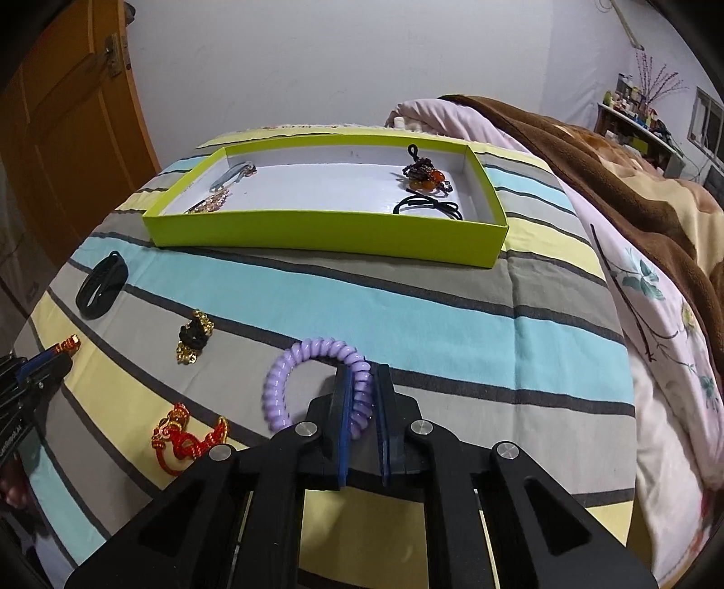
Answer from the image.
I want to know how far pixel (517, 343) is from pixel (391, 108). Measure in millimeters. Use a full sentence. -> A straight line from pixel (517, 343) to pixel (391, 108) would be 1355 mm long.
Estimate the distance from the camera to pixel (254, 410). Measure in millimeters. Use a full sentence. -> The camera is separated from pixel (254, 410) by 118 mm.
I want to know how far pixel (254, 410) is from pixel (253, 85). Measure in millimeters. Use a full sentence. -> The straight-line distance between pixel (254, 410) and pixel (253, 85) is 1314 mm.
Report the depth value at pixel (391, 270). Measure in millimeters. Use a full sentence. -> In this image, the depth of pixel (391, 270) is roughly 169 mm.
How far does pixel (535, 511) lie from the point of view of this shot? Measure in millimeters. Use a full sentence. -> From the viewpoint of this photo, pixel (535, 511) is 47 mm away.
